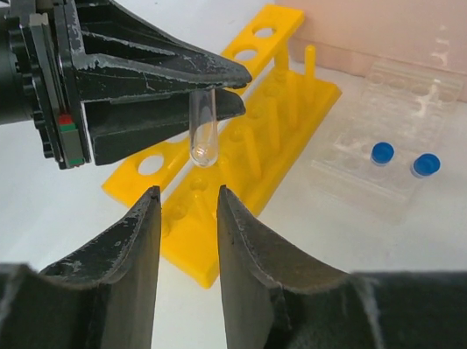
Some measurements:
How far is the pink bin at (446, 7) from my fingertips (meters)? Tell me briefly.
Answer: roughly 0.251 m
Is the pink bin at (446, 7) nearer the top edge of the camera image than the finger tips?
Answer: yes
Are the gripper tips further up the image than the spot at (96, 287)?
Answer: yes
